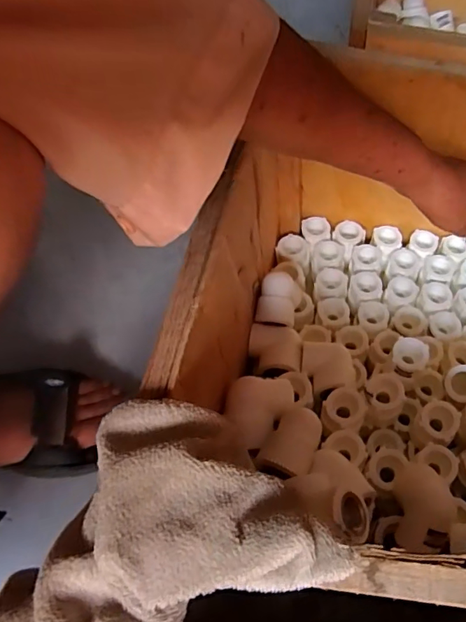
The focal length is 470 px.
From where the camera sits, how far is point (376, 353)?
0.475 meters

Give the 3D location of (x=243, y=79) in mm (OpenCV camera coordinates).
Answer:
(9, -107, 232)

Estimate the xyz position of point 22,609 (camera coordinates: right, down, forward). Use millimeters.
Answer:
(-85, 128, 217)

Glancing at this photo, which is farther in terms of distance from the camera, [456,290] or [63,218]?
[63,218]

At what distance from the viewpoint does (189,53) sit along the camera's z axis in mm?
222

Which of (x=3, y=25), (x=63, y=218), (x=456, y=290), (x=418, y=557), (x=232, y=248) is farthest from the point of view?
(x=63, y=218)

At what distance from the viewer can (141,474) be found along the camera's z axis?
22.3cm

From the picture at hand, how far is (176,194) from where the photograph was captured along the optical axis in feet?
0.780

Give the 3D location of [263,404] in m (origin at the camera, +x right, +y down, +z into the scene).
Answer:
(0.029, 0.074, 0.363)

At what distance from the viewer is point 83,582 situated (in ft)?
0.699

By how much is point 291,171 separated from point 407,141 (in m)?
0.214

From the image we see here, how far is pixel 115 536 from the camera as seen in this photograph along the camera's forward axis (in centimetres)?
20.9

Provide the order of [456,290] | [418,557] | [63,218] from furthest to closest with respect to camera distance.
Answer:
[63,218], [456,290], [418,557]

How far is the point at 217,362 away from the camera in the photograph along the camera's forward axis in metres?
0.342

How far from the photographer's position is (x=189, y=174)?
9.17 inches

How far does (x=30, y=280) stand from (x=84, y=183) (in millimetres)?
396

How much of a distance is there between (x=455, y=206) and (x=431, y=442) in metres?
0.203

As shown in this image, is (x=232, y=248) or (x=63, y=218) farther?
(x=63, y=218)

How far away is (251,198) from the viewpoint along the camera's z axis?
1.308ft

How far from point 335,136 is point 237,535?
23.8 cm

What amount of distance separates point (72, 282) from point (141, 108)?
0.415m

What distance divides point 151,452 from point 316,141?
207 millimetres

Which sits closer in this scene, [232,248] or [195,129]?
[195,129]
